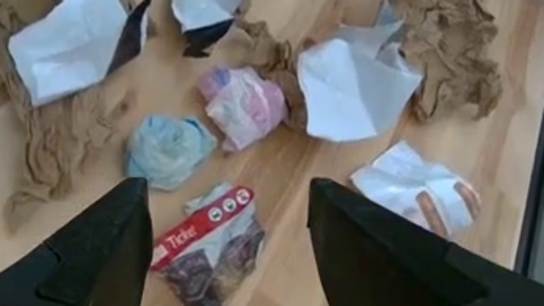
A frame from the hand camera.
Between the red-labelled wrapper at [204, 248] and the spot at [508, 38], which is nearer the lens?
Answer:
the red-labelled wrapper at [204, 248]
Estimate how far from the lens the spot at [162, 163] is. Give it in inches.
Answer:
roughly 10.8in
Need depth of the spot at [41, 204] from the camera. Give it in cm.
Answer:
roughly 25.3cm
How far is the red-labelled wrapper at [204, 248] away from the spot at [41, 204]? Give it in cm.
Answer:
roughly 9.3cm
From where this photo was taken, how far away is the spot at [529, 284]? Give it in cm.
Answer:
roughly 6.9cm
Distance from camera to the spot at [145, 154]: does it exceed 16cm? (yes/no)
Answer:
yes
